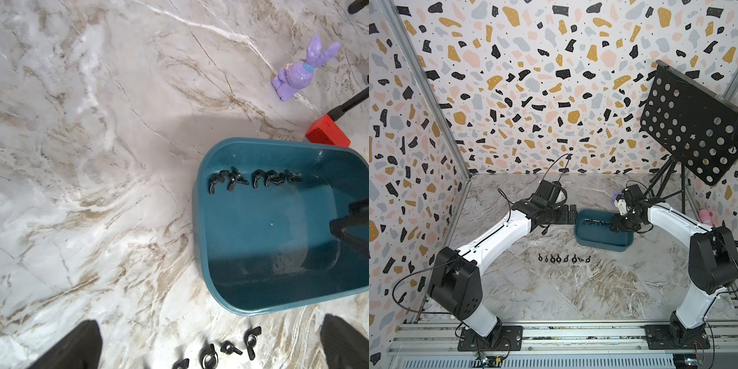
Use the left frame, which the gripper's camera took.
the purple rabbit toy at (299,75) L-R distance from jaws ... right by 115 mm
jaw tips to the purple rabbit toy at (299,75) forward along the gripper's pointing direction ... 274 mm
the red block at (327,131) distance to camera ... 331 mm
the red block at (327,131) offset left or right of the jaws ... right by 168 mm
